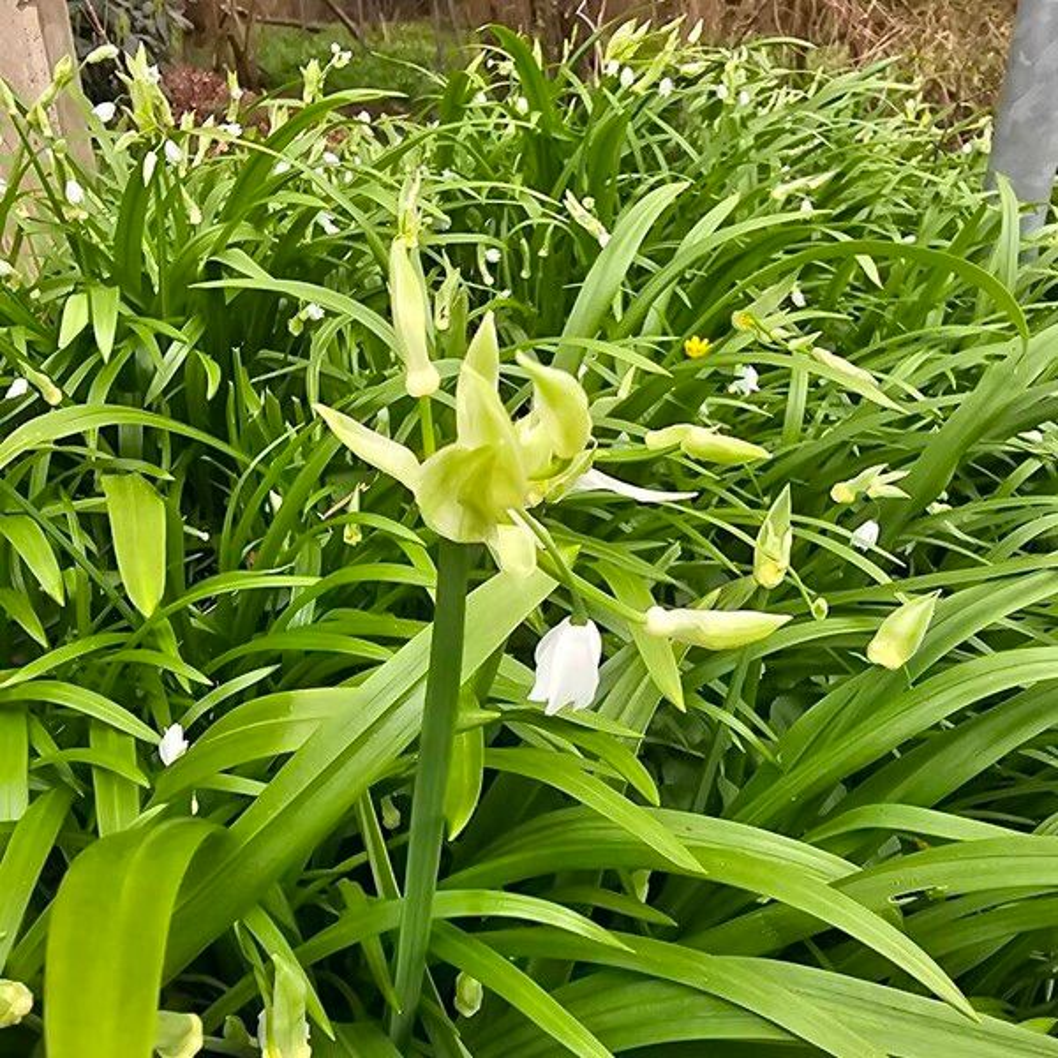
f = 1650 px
will need to grip the green strap-like leaf at (113, 940), how wide is it
I need it in mm. Leave out the unit.
Answer:
26
the broad green leaf at (138, 538) how wide
I need it in mm. Leave out the unit.
Answer:
18
More than 20 mm wide: is that true of the green flower bud at (411, 320)? Write 1 for yes and 0 for no.
Answer:
0
What would you say the width of the thick flower stem at (429, 787) is in mm? Leave out the unit.
Answer:
7
